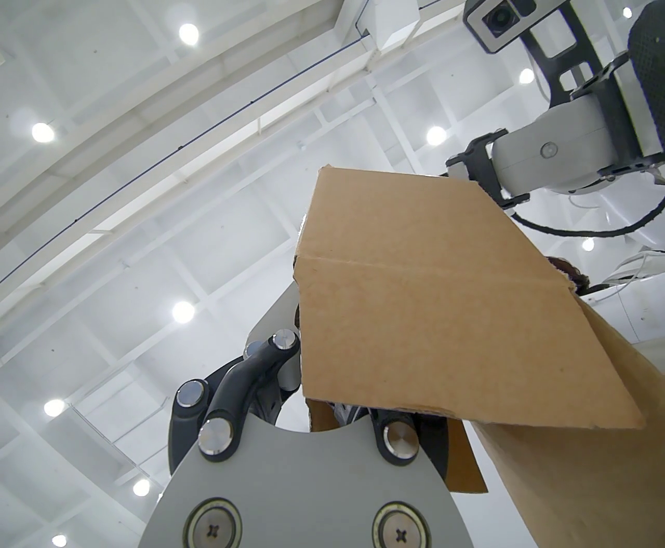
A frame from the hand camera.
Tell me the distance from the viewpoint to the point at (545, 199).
12.0 feet

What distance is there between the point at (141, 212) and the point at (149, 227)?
0.9 feet

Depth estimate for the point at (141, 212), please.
11.8 feet

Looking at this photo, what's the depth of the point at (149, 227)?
12.5 feet

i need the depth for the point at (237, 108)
10.9 feet

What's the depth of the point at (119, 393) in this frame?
12.8 feet

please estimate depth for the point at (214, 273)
13.2 feet

